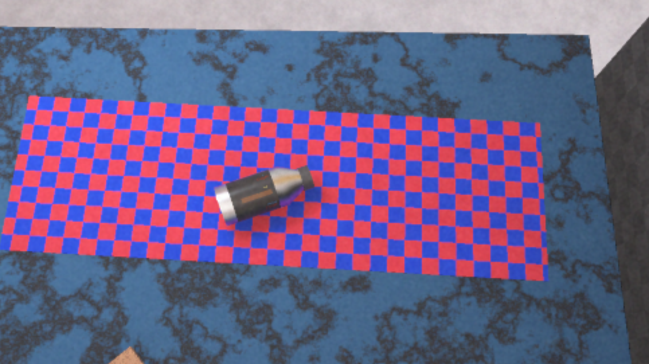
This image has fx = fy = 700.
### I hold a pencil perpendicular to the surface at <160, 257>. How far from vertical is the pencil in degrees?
6

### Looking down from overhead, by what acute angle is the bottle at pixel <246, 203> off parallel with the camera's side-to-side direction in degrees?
20

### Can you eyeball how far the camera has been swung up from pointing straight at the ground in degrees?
18

